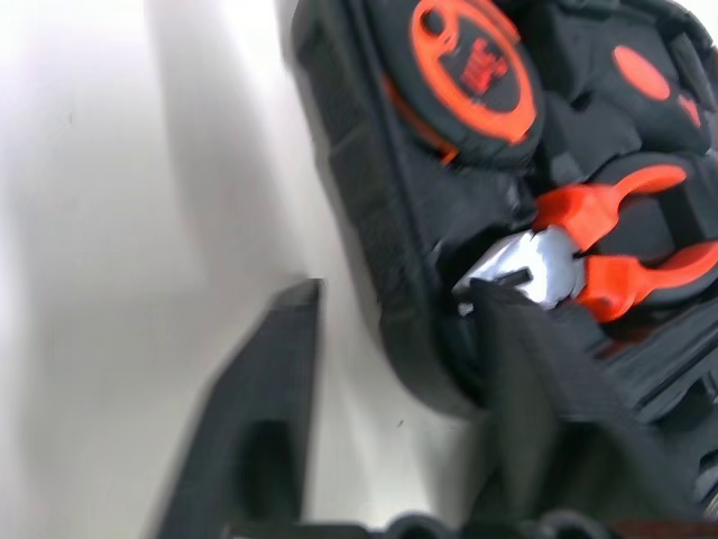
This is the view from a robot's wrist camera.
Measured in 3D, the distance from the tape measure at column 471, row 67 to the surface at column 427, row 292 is 64mm.
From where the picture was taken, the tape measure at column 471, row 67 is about 120mm away.
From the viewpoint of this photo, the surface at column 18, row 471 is 77mm away.
